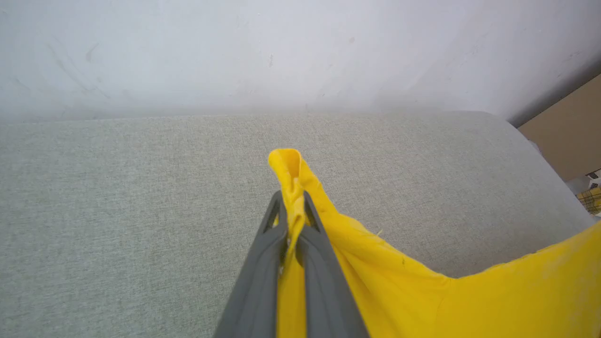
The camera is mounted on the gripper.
distant one of point 64,251, point 433,169:
point 433,169
point 90,272 z-depth (cm):
15.0
front-most of point 323,52, point 43,169:
point 43,169
true distance point 81,18 to point 90,272 (cm):
26.2
